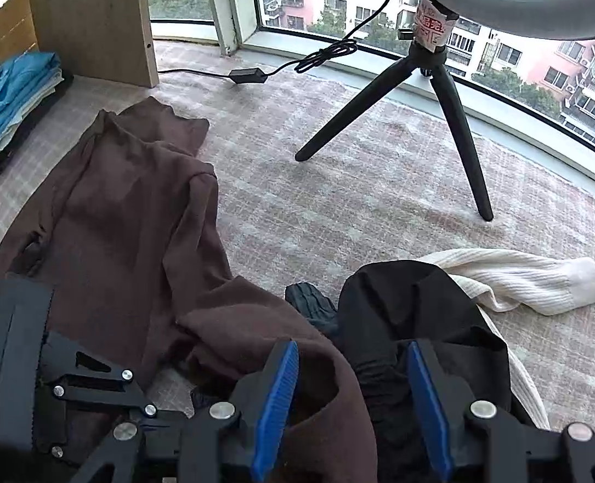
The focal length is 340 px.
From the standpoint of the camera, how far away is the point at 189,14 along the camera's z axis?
1.631 ft

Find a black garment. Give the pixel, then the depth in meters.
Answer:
(422, 310), 0.219 meters

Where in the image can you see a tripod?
(453, 113)

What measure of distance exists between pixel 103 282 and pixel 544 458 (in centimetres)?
36.6

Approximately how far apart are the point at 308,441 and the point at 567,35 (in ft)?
0.766

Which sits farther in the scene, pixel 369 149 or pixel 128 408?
pixel 369 149

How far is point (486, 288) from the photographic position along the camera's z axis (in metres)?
0.249

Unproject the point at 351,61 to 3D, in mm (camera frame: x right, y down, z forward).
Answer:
(66, -250, 415)

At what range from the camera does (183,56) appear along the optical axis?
0.491 metres

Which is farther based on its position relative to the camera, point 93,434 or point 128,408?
point 93,434

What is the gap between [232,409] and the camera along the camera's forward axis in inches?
2.92

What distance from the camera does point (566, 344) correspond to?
0.234m

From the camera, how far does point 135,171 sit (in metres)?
0.358

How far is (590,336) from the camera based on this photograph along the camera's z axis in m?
0.232

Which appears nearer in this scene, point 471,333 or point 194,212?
point 471,333

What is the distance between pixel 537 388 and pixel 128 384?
31.0 centimetres

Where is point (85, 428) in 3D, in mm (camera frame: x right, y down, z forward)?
(-202, 161, 226)

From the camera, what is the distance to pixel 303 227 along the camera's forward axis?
1.050 feet

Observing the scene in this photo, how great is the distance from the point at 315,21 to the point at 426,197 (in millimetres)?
321
